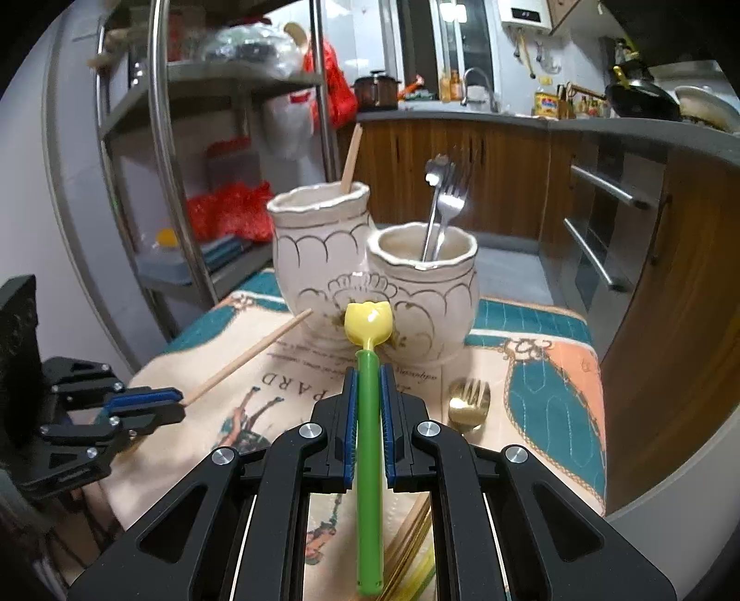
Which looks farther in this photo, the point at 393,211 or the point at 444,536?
the point at 393,211

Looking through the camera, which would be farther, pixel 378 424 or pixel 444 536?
pixel 378 424

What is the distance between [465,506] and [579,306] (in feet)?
3.205

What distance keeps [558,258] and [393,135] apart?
106.3 cm

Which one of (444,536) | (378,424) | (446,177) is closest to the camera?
(444,536)

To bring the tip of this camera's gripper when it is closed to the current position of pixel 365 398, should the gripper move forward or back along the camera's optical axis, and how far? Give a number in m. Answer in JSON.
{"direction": "back", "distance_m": 0.022}

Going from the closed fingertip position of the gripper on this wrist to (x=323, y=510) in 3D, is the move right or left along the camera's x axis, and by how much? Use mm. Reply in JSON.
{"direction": "left", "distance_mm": 30}

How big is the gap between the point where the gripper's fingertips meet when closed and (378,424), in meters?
0.029

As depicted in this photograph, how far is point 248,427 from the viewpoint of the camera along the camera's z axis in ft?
0.620

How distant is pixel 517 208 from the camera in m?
1.359

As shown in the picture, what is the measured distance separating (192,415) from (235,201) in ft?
1.763

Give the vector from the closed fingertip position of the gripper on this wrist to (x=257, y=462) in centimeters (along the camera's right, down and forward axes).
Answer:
(-3.5, 1.0, -5.9)

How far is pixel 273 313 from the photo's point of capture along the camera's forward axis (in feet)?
1.012

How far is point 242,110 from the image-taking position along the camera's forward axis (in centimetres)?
76.9

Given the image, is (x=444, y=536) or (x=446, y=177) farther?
(x=446, y=177)

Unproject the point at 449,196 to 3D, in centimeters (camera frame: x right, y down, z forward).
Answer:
(6.7, -9.3, 22.2)

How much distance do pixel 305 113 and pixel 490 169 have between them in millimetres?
985

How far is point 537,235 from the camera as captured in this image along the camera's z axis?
1.391m

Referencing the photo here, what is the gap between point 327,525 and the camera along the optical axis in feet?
0.425

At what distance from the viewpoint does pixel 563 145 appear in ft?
2.935

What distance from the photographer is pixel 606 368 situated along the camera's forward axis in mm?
511

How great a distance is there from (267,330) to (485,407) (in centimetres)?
22.1

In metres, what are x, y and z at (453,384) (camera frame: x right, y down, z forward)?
(0.066, 0.062, 0.212)

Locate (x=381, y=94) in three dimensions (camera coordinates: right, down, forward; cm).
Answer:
(6.5, -124.4, 134.2)

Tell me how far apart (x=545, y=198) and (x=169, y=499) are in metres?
1.693

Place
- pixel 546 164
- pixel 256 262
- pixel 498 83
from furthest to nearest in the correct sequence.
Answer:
1. pixel 498 83
2. pixel 546 164
3. pixel 256 262

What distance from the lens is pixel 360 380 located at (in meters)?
0.113
